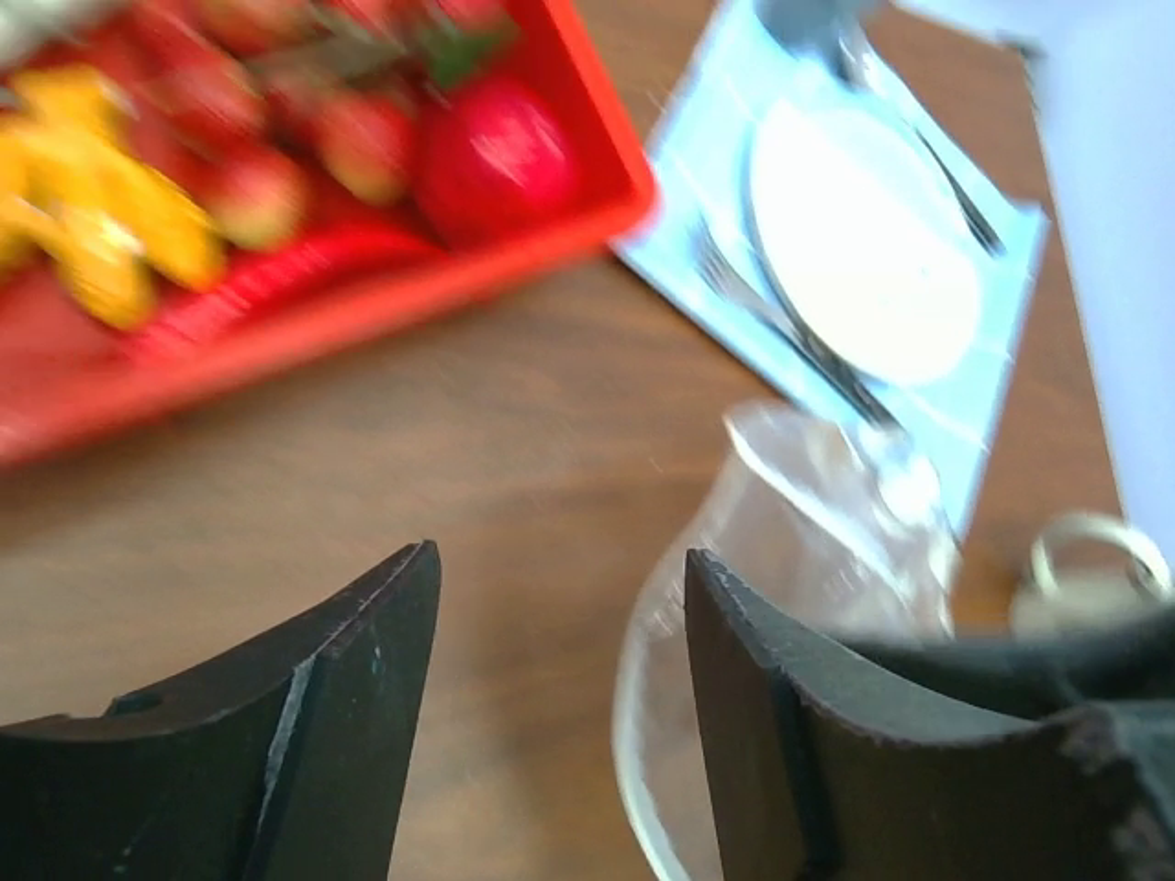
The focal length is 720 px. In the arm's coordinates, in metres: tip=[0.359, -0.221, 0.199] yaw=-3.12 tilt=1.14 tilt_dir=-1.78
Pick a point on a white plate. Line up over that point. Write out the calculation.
White plate: at (858, 224)
Where the gripper would land: (383, 595)
Gap right in the picture ≈ 0.294 m
Gap up in the picture ≈ 0.253 m
Picture right, in the arm's axes = (cos(yaw), sin(yaw)) = (cos(-3.12), sin(-3.12)) = (-1.000, -0.022)
Picture up, in the arm's axes = (-sin(yaw), cos(yaw)) = (0.022, -1.000)
Move = gap right * picture right + gap up * picture up = 0.294 * (-1.000, -0.022) + 0.253 * (0.022, -1.000) = (-0.288, -0.259) m
Goal = tip + move = (0.359, -0.221) + (-0.288, -0.259) = (0.071, -0.480) m
Length of the move = sqrt((-0.288)^2 + (-0.259)^2) = 0.387 m
Lined up already (within 0.02 m)? 0.387 >= 0.02, so no
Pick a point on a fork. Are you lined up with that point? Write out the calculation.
Fork: at (724, 279)
Where the gripper would land: (383, 595)
Gap right in the picture ≈ 0.181 m
Gap up in the picture ≈ 0.187 m
Picture right, in the arm's axes = (cos(yaw), sin(yaw)) = (cos(-3.12), sin(-3.12)) = (-1.000, -0.022)
Picture up, in the arm's axes = (-sin(yaw), cos(yaw)) = (0.022, -1.000)
Move = gap right * picture right + gap up * picture up = 0.181 * (-1.000, -0.022) + 0.187 * (0.022, -1.000) = (-0.177, -0.191) m
Goal = tip + move = (0.359, -0.221) + (-0.177, -0.191) = (0.182, -0.412) m
Length of the move = sqrt((-0.177)^2 + (-0.191)^2) = 0.260 m
Lined up (within 0.02 m)? 0.260 >= 0.02, so no
